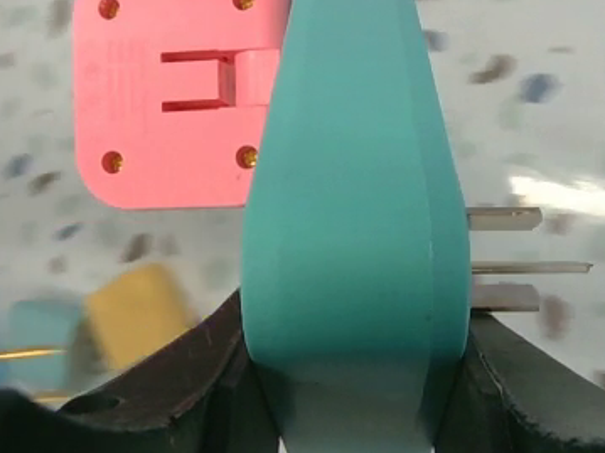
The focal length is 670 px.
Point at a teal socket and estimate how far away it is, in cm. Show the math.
Location: (351, 162)
Endpoints: (243, 239), (469, 239)
Span in the image = 469 − 243 = 226 px
Real span ≈ 3.2 cm
Distance from the camera = focal length × real span ÷ span in the image = 670 × 3.2 ÷ 226 = 9.5 cm
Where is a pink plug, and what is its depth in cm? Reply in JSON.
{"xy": [174, 76], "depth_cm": 16.6}
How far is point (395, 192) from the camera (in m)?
0.10
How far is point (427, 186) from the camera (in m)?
0.10
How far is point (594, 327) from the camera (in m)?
0.29
